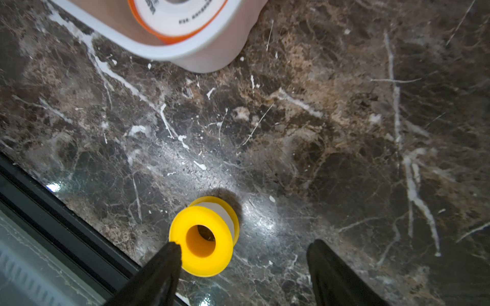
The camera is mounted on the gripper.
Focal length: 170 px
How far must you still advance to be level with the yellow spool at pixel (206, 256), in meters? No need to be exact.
0.03 meters

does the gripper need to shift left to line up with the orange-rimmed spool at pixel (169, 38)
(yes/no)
yes

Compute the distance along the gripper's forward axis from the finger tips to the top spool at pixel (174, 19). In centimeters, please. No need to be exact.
6 centimeters

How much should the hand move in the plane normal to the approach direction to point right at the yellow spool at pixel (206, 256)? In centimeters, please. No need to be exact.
left: 3 centimeters and down: 5 centimeters

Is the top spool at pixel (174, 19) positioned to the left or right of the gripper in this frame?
left

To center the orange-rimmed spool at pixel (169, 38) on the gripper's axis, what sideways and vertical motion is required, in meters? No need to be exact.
left: 0.05 meters and up: 0.10 meters

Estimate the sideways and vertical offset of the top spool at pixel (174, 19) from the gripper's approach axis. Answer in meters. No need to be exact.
left: 0.04 meters and up: 0.11 meters

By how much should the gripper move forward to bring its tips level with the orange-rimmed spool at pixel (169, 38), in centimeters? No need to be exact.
6 centimeters

